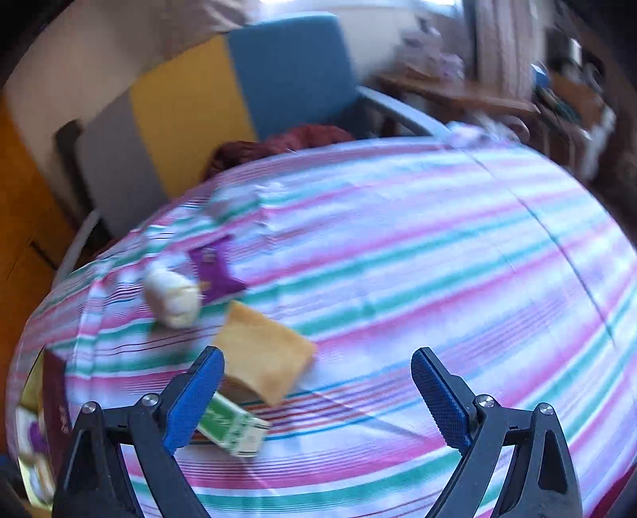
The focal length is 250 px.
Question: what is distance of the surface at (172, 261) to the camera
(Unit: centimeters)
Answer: 27.5

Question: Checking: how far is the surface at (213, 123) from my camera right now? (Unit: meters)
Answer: 0.619

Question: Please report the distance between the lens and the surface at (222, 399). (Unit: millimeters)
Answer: 143

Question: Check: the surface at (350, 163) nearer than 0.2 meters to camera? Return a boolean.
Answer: false

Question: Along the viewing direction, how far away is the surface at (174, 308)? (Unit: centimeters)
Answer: 18.4

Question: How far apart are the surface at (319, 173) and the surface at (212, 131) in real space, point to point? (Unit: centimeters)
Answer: 57.1

